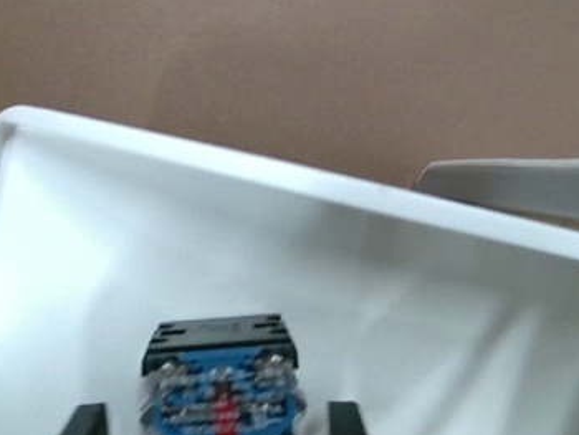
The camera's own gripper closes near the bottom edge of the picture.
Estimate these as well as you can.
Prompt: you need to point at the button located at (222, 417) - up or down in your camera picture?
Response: up

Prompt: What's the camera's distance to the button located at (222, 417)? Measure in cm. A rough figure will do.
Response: 14

